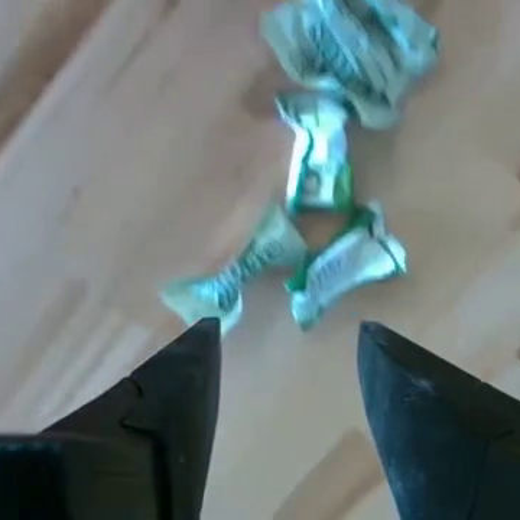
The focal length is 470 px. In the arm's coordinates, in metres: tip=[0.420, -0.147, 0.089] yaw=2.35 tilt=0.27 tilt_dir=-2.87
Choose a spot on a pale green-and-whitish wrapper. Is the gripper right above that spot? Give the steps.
Pale green-and-whitish wrapper: pixel (200, 298)
Spot straight below the gripper: (251, 288)
Error right in the picture ≈ -0.020 m
Error up in the picture ≈ -0.002 m
Picture right, in the arm's axes = (cos(yaw), sin(yaw)) = (cos(2.35), sin(2.35)) = (-0.703, 0.711)
Picture up, in the arm's axes = (-sin(yaw), cos(yaw)) = (-0.711, -0.703)
Move = error right × picture right + error up × picture up = -0.020 × (-0.703, 0.711) + (-0.002) × (-0.711, -0.703) = (0.015, -0.013) m
Goal = tip + move = (0.420, -0.147) + (0.015, -0.013) = (0.435, -0.160) m
Length of the move = √(0.015² + (-0.013)²) = 0.01985 m
Lined up (within 0.02 m)? 0.01985 < 0.02, so yes
